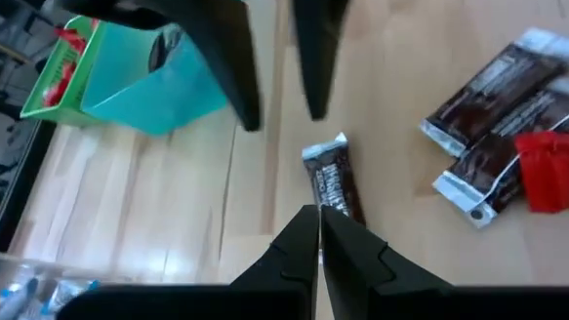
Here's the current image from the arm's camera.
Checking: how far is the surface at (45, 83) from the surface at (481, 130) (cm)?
About 49.4 centimeters.
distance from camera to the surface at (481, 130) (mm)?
Looks like 152 millimeters.
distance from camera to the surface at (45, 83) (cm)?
It's about 41.6 centimeters away.
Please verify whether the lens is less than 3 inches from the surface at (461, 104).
no
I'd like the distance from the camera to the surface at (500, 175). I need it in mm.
Estimated at 136 millimeters.
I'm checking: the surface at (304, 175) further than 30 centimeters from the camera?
no
